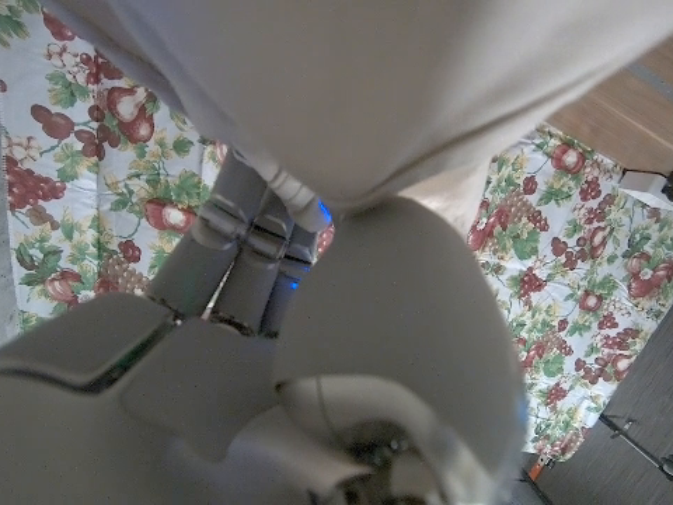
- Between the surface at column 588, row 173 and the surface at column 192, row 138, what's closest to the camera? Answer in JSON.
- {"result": "surface at column 192, row 138"}
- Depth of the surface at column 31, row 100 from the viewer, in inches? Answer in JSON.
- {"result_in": 19}
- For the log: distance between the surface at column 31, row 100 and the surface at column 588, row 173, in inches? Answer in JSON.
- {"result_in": 46}
